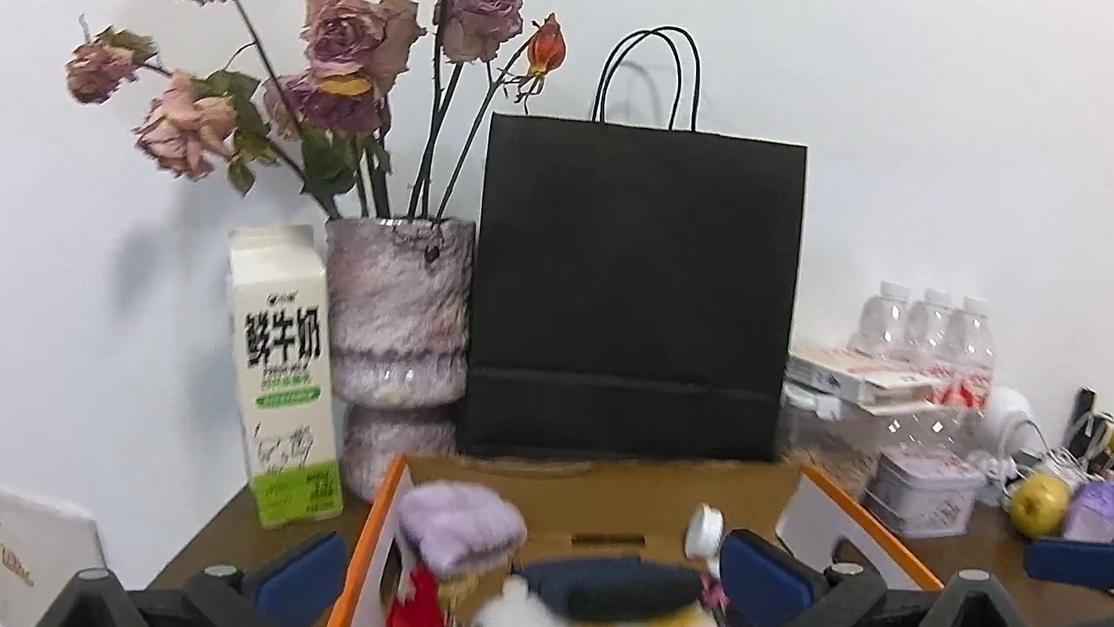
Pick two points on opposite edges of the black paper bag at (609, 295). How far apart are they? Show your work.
Actual span ≈ 24.8 cm
Edges: (474, 281), (791, 315)
Apparent span = √((791 − 474)² + (315 − 281)²) = 319 px
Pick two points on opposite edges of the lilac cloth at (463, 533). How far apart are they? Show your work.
Actual span ≈ 6.1 cm
Edges: (452, 482), (473, 573)
Apparent span = √((473 − 452)² + (573 − 482)²) = 93 px
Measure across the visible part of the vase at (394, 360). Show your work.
Actual span ≈ 10.8 cm
Edges: (332, 360), (466, 360)
Apparent span = 466 − 332 = 134 px
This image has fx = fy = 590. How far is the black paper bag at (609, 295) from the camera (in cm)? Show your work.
Distance from the camera = focal length × actual span ÷ apparent span = 590 × 24.8 ÷ 319 = 45.9 cm
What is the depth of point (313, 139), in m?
0.40
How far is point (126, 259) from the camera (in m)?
0.54
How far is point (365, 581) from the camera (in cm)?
27.7
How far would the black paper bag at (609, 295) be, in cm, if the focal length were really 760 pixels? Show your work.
Distance from the camera = focal length × actual span ÷ apparent span = 760 × 24.8 ÷ 319 = 59.1 cm
